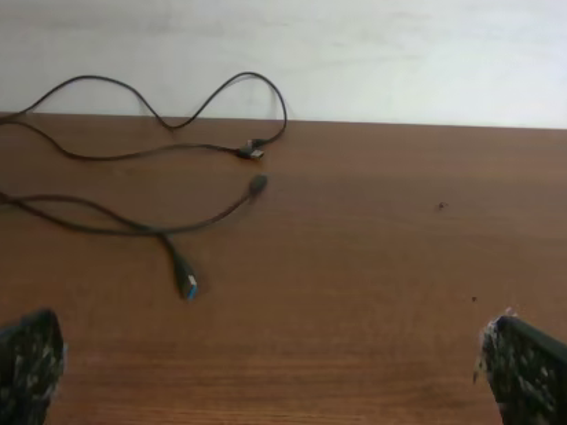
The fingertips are 7 inches off the tabletop.
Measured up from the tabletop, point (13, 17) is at 5 inches.
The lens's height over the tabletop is 10 inches.
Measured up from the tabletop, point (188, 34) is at 4 inches.
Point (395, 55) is 4 inches above the tabletop.
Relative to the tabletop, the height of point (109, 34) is 4 inches.
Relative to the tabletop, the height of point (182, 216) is 0 inches.
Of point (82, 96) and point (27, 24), point (82, 96) is lower.
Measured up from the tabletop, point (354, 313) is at 0 inches.
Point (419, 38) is 5 inches above the tabletop.
